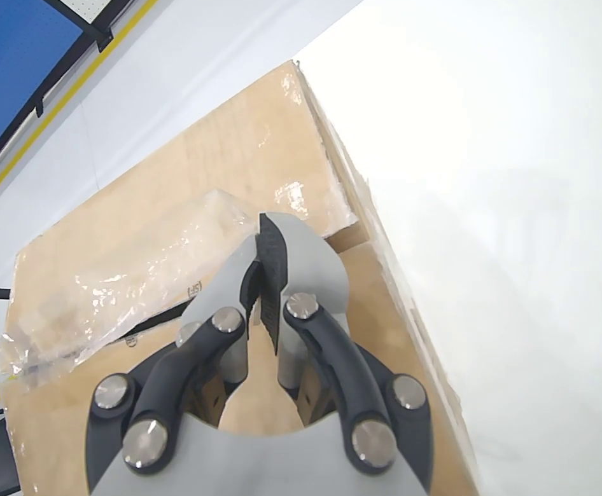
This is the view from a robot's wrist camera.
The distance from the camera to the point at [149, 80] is 1.50 metres.
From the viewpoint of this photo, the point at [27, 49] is 1.59 metres away.
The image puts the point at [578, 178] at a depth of 0.25 metres.
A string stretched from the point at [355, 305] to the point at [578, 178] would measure 0.24 metres.
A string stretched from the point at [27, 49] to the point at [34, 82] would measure 0.24 metres.
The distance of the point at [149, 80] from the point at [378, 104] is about 1.64 metres.
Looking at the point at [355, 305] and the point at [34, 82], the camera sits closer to the point at [355, 305].
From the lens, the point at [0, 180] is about 2.05 metres away.
